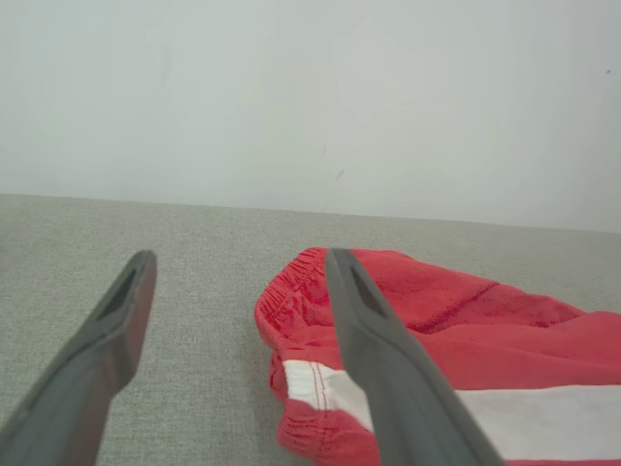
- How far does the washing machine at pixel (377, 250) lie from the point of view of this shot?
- No washing machine in view
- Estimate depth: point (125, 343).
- 0.078 m
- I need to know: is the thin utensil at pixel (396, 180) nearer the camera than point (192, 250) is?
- Not in this picture
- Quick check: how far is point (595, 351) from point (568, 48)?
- 0.590 m
